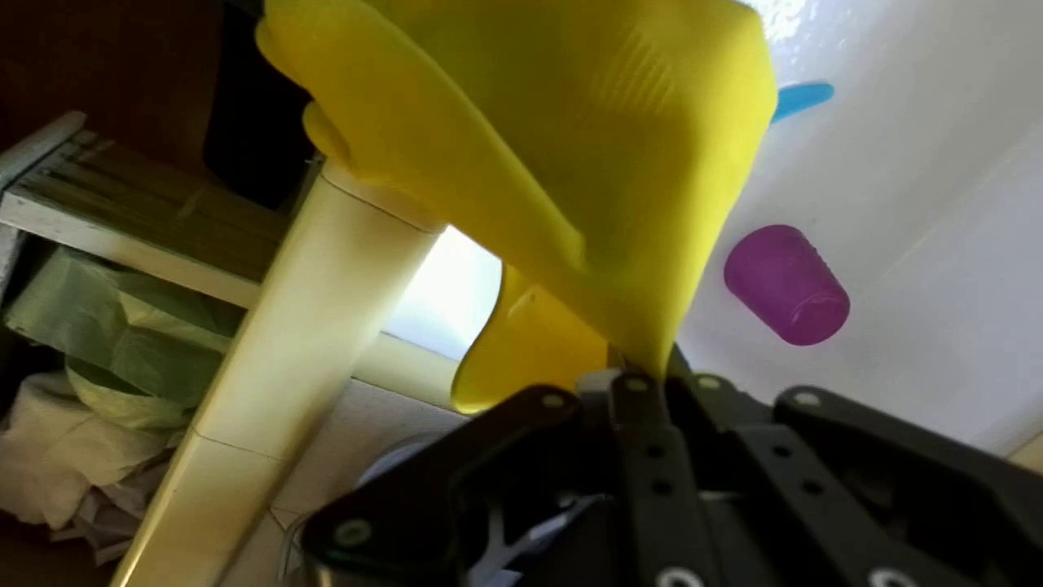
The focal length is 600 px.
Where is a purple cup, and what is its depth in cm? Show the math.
Pixel: (780, 278)
Edges: (743, 238), (835, 331)
Apparent size = √((835 − 743)² + (331 − 238)²) = 131 px
Actual size ≈ 10.2 cm
Distance = focal length × actual size ÷ apparent size = 600 × 10.2 ÷ 131 = 46.7 cm
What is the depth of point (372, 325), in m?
0.279
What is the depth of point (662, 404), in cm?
12.0
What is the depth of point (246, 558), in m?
0.359
